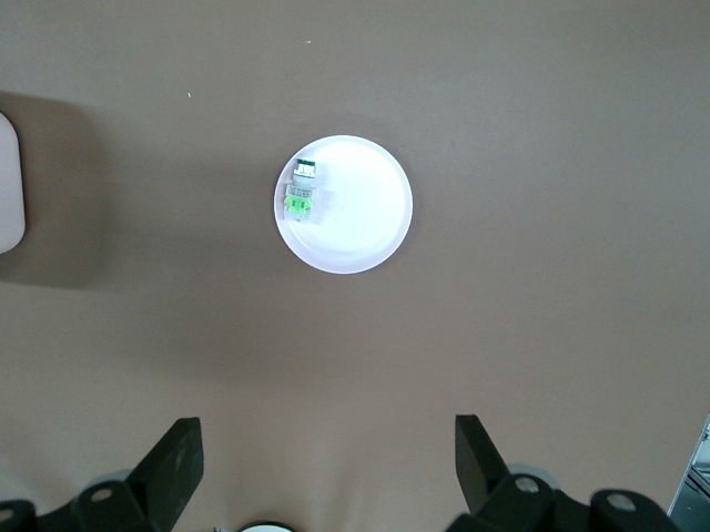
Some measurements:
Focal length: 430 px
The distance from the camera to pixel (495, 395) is 67.3 cm.
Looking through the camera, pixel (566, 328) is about 64.4 cm away.
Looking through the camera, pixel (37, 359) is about 64.6 cm away.
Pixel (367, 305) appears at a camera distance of 63.0 cm.
